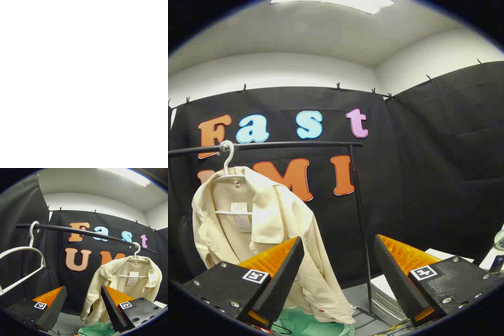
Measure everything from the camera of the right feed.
Estimate depth: the jacket at x=268, y=234. (in centimeters) No need to be exact. 23
Estimate depth: the spot at x=354, y=168. (in centimeters) No need to be exact. 54
Estimate depth: the spot at x=372, y=166. (in centimeters) No need to be exact. 121
